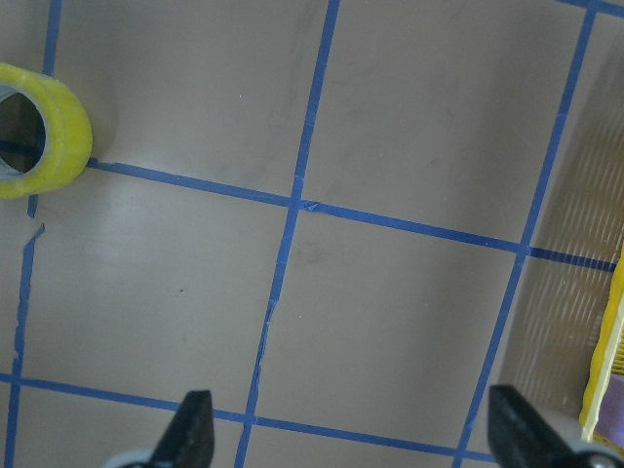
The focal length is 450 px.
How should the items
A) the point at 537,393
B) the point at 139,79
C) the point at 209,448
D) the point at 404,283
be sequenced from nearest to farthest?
the point at 209,448, the point at 139,79, the point at 404,283, the point at 537,393

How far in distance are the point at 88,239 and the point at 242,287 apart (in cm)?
15.7

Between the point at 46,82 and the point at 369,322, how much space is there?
37.3 cm

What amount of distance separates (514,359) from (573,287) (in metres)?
0.10

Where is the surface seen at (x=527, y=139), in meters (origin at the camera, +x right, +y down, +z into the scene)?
(0.208, -0.092, 0.441)

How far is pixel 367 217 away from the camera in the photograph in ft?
1.48

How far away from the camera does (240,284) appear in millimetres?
458

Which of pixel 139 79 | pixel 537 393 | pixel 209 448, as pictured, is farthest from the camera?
pixel 537 393

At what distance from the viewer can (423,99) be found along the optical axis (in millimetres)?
430

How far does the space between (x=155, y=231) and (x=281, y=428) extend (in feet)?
0.82

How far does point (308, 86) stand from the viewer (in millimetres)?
423

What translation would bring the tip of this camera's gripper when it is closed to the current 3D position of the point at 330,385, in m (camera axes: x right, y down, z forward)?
(0.005, 0.104, 0.323)

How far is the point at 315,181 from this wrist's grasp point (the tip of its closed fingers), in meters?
0.30

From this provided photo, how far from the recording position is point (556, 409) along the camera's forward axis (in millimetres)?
499

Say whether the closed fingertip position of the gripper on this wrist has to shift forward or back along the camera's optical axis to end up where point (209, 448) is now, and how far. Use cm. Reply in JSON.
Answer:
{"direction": "back", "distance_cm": 2.0}

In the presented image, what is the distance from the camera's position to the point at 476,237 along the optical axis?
45.8 centimetres

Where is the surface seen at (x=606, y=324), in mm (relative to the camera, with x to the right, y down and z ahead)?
(294, 91, 454)

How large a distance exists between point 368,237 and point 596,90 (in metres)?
0.26

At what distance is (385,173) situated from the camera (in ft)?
1.45

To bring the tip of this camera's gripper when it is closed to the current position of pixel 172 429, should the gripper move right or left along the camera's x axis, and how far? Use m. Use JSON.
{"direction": "left", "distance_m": 0.049}

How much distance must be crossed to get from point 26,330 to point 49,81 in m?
0.25

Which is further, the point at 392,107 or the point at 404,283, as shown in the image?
the point at 404,283

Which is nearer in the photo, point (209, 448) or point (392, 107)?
point (209, 448)

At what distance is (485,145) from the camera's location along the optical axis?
1.445ft

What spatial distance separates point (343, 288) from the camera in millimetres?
463

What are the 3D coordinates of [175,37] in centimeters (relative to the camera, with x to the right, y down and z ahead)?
(-12.5, -17.9, 41.1)
